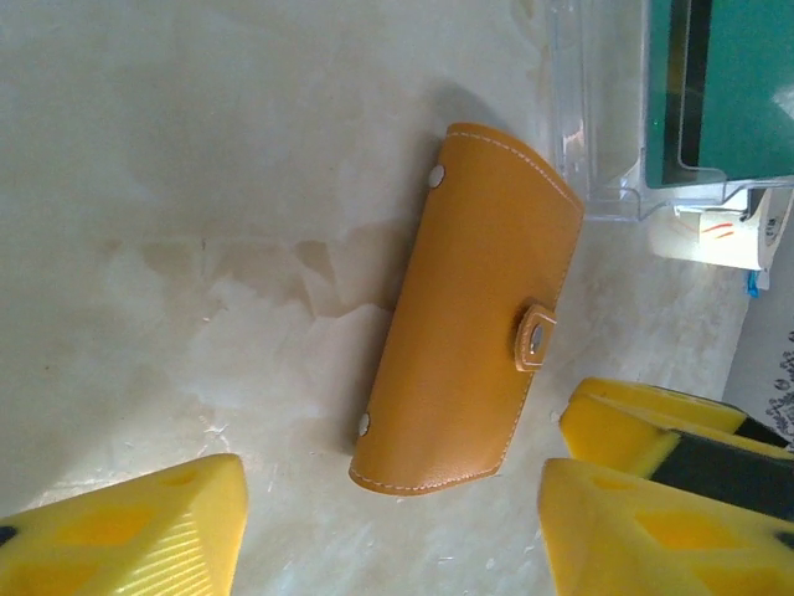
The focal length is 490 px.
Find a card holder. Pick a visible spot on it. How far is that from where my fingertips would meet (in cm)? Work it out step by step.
Where the fingertips would meet: at (393, 480), depth ≈ 9.4 cm
Card holder: at (473, 325), depth ≈ 14.1 cm
Ahead = object depth − fingertip depth = 14.1 − 9.4 = 4.7 cm
Right of the fingertips ≈ 2.4 cm
Down from the fingertips ≈ -2.7 cm
Distance = √(ahead² + right² + down²) = √(4.7² + 2.4² + (-2.7)²) = 5.9 cm
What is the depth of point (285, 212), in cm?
11.7
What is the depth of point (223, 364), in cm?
11.4
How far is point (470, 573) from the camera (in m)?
0.221
